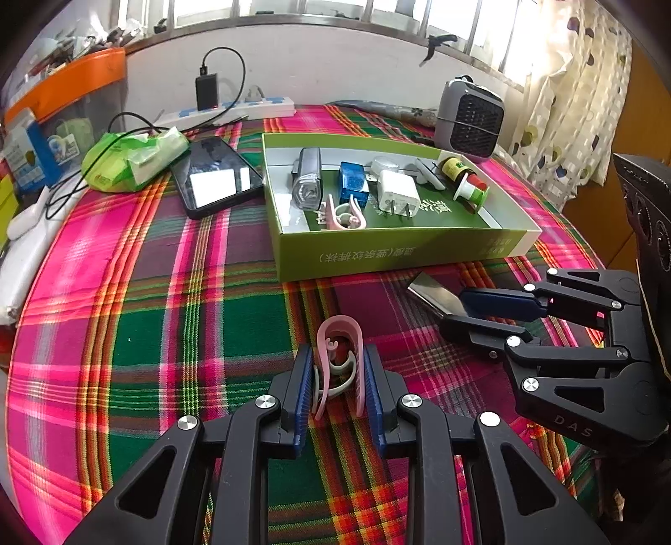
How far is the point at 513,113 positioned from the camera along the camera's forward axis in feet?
1.63

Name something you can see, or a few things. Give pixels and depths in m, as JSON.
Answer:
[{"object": "pink plastic clip", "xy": [340, 356], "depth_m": 0.122}, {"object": "green cardboard box", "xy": [378, 252], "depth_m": 0.144}, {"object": "plaid tabletop", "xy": [168, 336], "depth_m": 0.123}]

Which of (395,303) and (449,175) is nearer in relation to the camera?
(395,303)

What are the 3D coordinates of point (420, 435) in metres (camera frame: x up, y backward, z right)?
(-0.043, -0.062, 0.024)

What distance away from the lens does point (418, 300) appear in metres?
0.16

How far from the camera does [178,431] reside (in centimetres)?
5.8

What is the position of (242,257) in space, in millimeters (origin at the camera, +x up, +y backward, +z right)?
(19, -163, -61)

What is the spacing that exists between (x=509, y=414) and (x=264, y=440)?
5.47 inches

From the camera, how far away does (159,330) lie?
124 millimetres

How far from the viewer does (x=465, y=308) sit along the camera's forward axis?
0.495 ft

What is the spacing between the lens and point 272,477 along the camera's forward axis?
0.09m

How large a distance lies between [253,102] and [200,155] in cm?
21.4

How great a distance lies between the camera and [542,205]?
0.32 meters

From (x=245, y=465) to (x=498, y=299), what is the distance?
15.3 centimetres

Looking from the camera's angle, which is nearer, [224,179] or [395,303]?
[395,303]

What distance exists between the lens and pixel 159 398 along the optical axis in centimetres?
10.1

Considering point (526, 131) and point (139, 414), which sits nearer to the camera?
point (139, 414)

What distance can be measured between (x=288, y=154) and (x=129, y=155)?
16.8 centimetres
